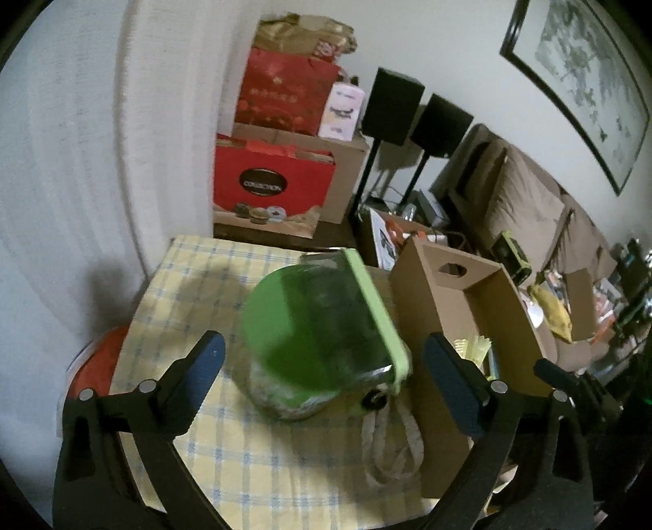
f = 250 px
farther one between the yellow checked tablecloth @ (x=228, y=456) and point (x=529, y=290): Point (x=529, y=290)
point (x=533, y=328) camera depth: 312 millimetres
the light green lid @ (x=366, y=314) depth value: 151 millimetres
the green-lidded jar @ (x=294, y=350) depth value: 149 millimetres
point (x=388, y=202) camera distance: 1069 millimetres
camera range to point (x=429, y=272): 324 millimetres
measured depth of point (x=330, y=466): 203 millimetres
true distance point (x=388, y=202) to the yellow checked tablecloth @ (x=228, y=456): 1069 millimetres
